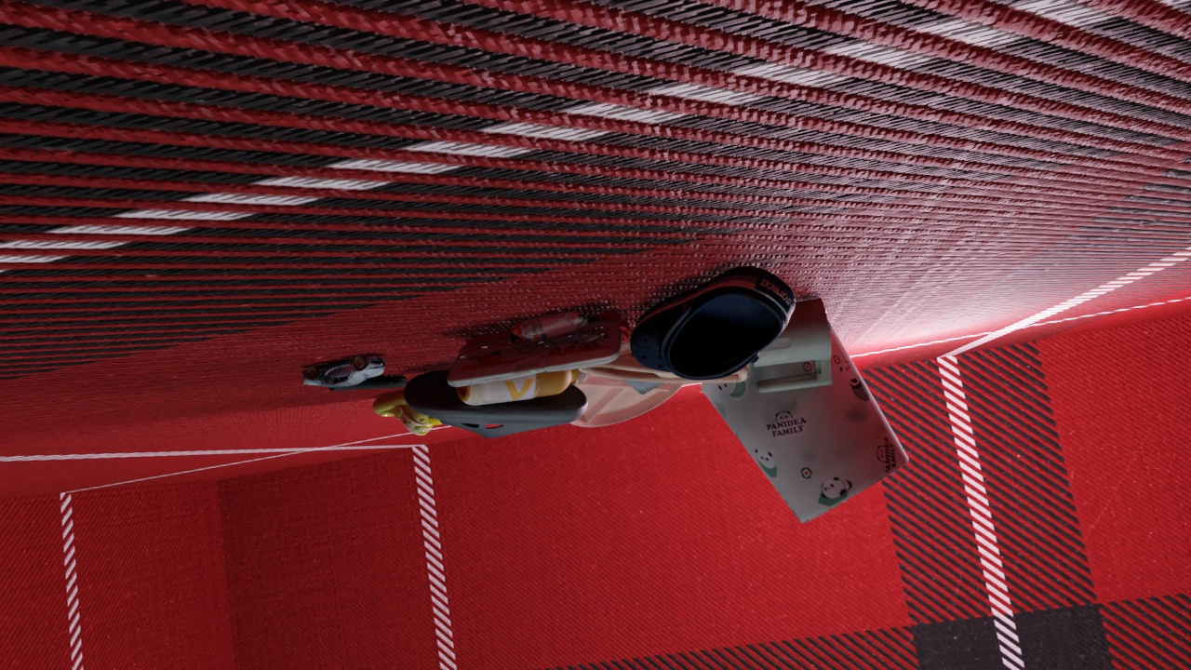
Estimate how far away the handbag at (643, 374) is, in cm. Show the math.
Endpoints: (577, 370), (747, 375)
Physical size ≈ 22.7 cm
Size in pixels = √((747 − 577)² + (375 − 370)²) = 170 px
Focal length ≈ 850 px
Distance from the camera = focal length × physical size ÷ size in pixels = 850 × 22.7 ÷ 170 = 113.5 cm
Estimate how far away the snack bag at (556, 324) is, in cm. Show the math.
Endpoints: (513, 335), (592, 318)
Physical size ≈ 9.0 cm
Size in pixels = √((592 − 513)² + (335 − 318)²) = 81 px
Distance from the camera = focal length × physical size ÷ size in pixels = 850 × 9.0 ÷ 81 = 94.4 cm
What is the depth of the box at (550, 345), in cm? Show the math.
Endpoints: (456, 358), (630, 331)
Physical size ≈ 20.7 cm
Size in pixels = √((630 − 456)² + (358 − 331)²) = 176 px
Distance from the camera = focal length × physical size ÷ size in pixels = 850 × 20.7 ÷ 176 = 100.0 cm
